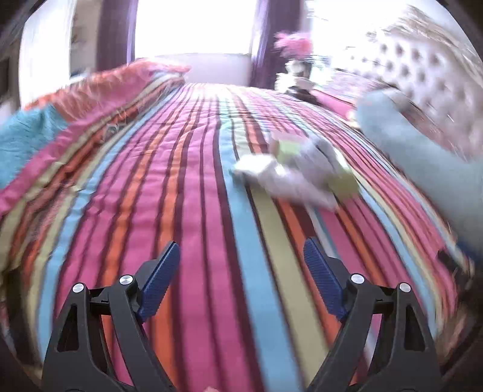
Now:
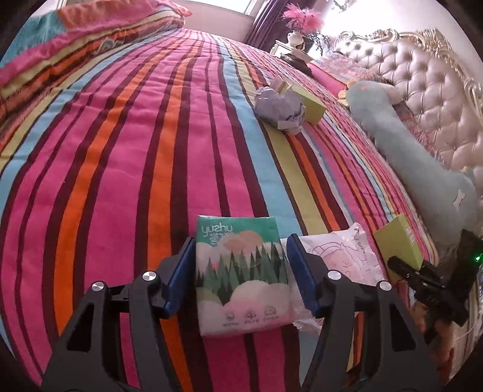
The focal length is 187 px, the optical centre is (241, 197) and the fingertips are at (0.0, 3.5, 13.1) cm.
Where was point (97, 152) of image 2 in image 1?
[113, 260]
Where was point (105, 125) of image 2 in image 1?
[116, 233]
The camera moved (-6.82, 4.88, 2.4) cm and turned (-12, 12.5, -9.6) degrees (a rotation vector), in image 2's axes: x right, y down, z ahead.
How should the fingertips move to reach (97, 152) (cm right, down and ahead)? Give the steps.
Match in image 1: (113, 260)
Lens distortion: too large to triangulate
Depth by eye ≈ 11.9 cm
Right of the camera ≈ -12.2 cm
Down from the camera ≈ -3.7 cm
Offset = (right, down, depth) - fingertips = (-12.2, -3.7, 11.9) - (0.0, 3.5, 13.1) = (-12.2, -7.2, -1.2) cm
If I closed now, would that point be between the fingertips? no
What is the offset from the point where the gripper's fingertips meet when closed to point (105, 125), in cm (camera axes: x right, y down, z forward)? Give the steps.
Match in image 1: (116, 233)
Lens distortion: large, but it has little effect on this depth
With the camera's turn undone = (116, 233) rotated by (12, -12.5, 9.6) degrees = (45, 167)
Shift in x = 45 - 105 = -60 px
Pixels from centre = 45 - 241 = -196 px
Depth = (focal length * move right - pixels from centre * move ahead) / shift = (187 * (-6.82) - (-196) * 2.4) / (-60) = (-1275.34 - (-470.4)) / (-60) = -804.94 / (-60) = 13.4 cm
Right of the camera ≈ -13.0 cm
Down from the camera ≈ -6.8 cm
Offset = (right, down, depth) - fingertips = (-13.0, -6.8, 13.4) - (0.0, 3.5, 13.1) = (-13.0, -10.3, 0.3) cm
If I closed now, would that point be between the fingertips? no
